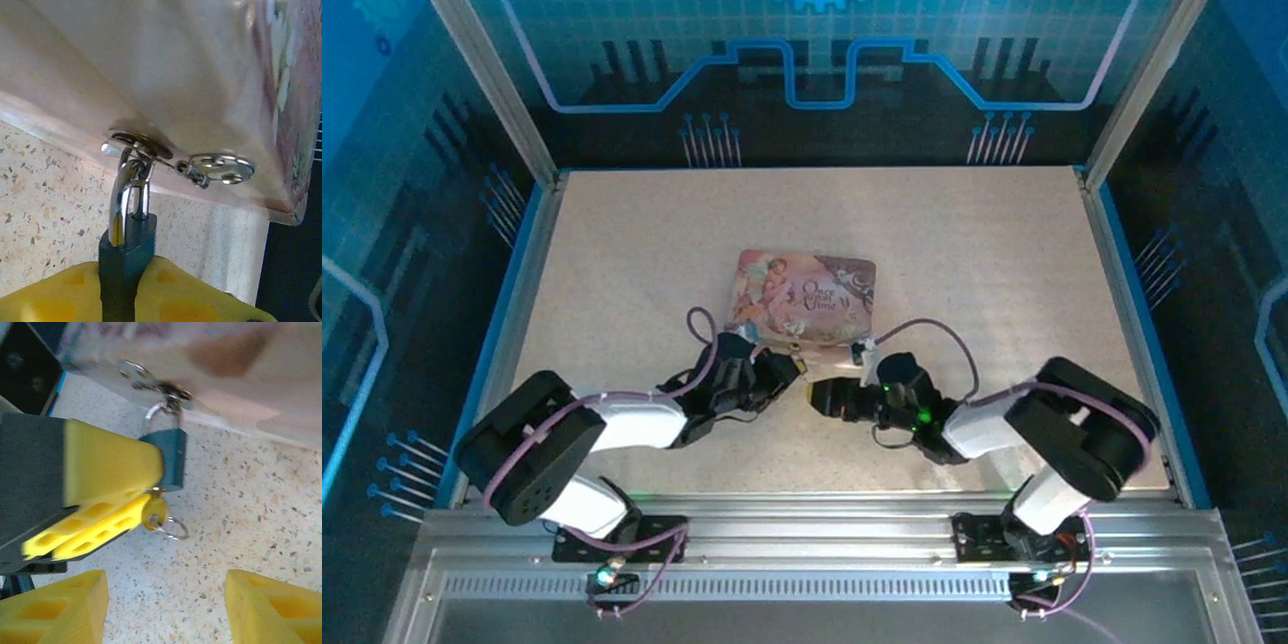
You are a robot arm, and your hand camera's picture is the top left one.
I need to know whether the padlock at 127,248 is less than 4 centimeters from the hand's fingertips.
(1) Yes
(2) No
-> (1) Yes
